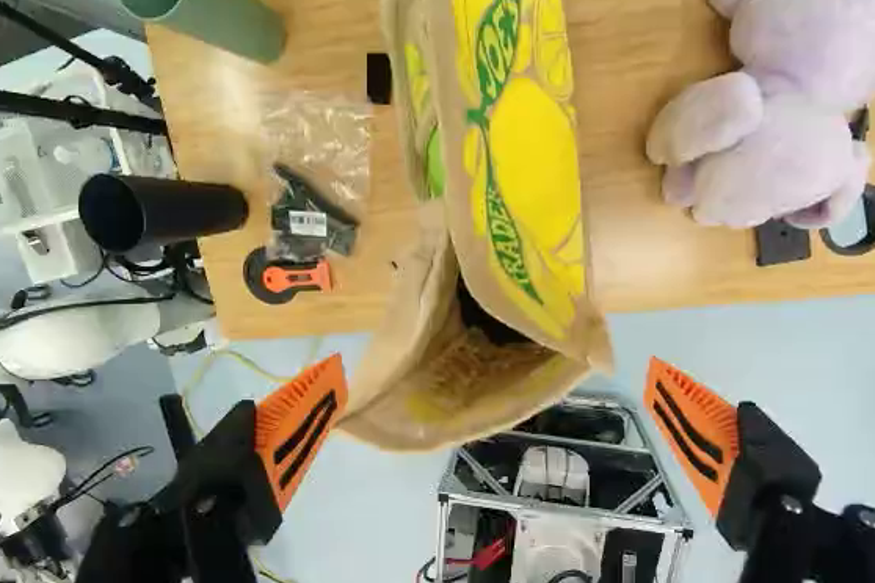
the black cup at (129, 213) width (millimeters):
77
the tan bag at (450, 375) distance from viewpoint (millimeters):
311
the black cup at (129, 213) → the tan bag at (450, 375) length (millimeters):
473
